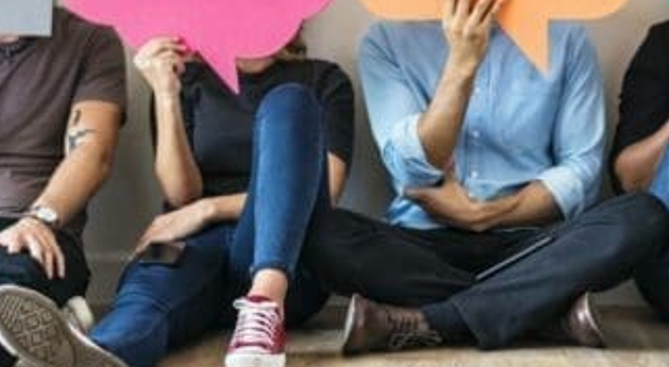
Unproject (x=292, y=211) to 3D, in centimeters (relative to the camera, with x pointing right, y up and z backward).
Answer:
(-6, -4, -210)

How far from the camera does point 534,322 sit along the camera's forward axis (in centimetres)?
215

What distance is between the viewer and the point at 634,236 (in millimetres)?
2093

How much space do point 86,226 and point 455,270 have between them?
0.78 m

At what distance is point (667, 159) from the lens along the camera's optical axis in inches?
83.1

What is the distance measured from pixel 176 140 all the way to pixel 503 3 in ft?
1.86

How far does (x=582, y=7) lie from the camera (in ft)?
7.20

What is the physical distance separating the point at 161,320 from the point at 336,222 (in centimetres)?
32

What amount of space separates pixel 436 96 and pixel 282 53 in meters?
0.34

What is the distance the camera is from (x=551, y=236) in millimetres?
2195

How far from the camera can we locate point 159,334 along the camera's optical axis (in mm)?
2050

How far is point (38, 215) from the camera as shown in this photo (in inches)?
86.6

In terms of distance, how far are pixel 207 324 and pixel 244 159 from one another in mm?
303

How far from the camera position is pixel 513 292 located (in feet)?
7.04

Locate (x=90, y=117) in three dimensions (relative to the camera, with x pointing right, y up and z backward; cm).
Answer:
(-41, 11, -233)

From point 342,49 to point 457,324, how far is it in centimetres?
66

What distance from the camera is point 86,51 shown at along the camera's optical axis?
2384 mm

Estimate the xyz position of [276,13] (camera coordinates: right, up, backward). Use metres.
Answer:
(-0.09, 0.27, -2.24)
